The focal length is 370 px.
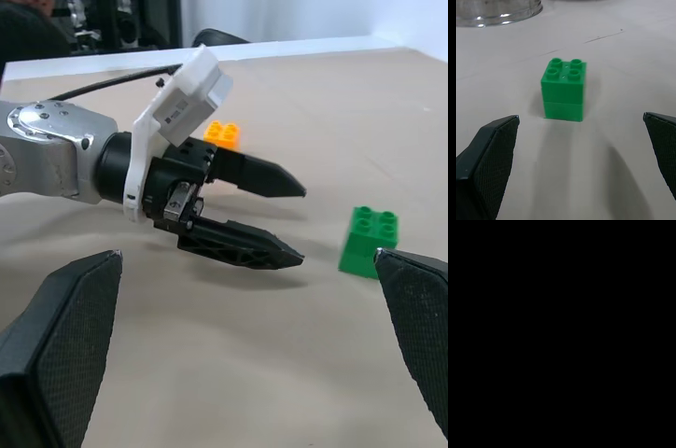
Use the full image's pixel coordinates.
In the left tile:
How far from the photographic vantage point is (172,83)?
188mm

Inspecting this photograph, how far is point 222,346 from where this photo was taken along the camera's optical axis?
8.04 inches

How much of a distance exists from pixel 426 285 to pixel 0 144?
0.23m

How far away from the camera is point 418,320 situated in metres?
0.08

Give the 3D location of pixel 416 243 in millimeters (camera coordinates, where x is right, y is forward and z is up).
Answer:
(146, 282, -15)

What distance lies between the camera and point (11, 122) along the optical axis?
216 millimetres

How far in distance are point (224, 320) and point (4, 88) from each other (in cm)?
56.1

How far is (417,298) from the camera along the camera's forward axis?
83 millimetres

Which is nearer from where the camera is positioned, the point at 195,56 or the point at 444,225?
the point at 195,56

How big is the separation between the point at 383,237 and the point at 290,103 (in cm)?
31.2

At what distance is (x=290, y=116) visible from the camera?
0.46 m

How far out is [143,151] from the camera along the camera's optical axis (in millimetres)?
210

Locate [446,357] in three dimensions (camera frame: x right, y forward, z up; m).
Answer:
(0.044, 0.073, -0.026)

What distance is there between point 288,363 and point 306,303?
0.04m

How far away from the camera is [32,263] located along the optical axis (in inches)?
10.15

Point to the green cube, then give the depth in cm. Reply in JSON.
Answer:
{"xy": [368, 243], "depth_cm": 23.9}

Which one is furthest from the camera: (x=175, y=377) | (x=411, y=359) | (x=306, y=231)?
(x=306, y=231)

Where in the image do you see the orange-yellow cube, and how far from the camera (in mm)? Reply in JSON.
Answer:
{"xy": [220, 135], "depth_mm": 358}

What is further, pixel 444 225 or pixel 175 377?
pixel 444 225
